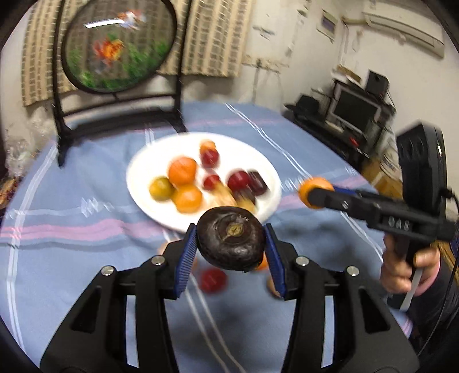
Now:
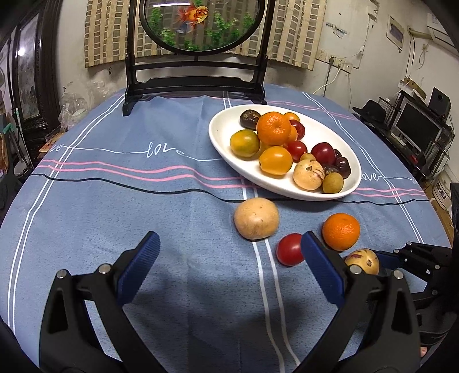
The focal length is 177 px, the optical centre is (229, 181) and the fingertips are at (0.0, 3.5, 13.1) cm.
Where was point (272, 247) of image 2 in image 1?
[196, 281]
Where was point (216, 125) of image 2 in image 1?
[135, 171]
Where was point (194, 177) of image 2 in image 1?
[122, 229]
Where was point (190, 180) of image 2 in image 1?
[119, 232]
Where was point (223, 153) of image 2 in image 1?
[140, 205]
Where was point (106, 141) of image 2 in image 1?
[49, 199]
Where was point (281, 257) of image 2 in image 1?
[206, 287]
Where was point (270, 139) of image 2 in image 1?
[179, 182]
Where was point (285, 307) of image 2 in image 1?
[219, 326]
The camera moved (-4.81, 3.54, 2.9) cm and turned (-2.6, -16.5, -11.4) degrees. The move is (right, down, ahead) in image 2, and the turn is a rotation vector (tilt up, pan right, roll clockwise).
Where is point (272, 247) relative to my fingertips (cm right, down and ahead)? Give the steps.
In image 1: (196, 281)
Lens distortion: too large to triangulate
Depth by eye ≈ 16.4 cm
Right of the camera ≈ 4.3 cm
Down from the camera ≈ 6.5 cm
Offset = (right, down, depth) - fingertips = (4.3, 6.5, 16.4) - (0.0, 3.5, 13.1) = (4.3, 3.0, 3.3) cm
Would closing now pinch that exact spot? no
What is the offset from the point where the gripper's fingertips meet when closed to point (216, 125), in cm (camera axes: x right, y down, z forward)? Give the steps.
In image 1: (135, 171)
Lens distortion: large, but it has little effect on this depth
With the camera's turn undone = (135, 171) rotated by (2.6, 16.5, 11.4) degrees = (197, 152)
Disparity in y = 152 - 125 = 27 px
Pixels from centre = 152 - 181 = -29 px
Depth = (focal length * move down - pixels from centre * move ahead) / disparity = (177 * 3.54 - (-29) * 2.9) / 27 = (626.58 - (-84.1)) / 27 = 710.68 / 27 = 26.3 cm
Right of the camera ≈ -2.0 cm
Down from the camera ≈ -8.8 cm
Offset = (right, down, depth) - fingertips = (-2.0, -8.8, 26.3) - (0.0, 3.5, 13.1) = (-2.0, -12.3, 13.2) cm
Would closing now pinch that exact spot? no
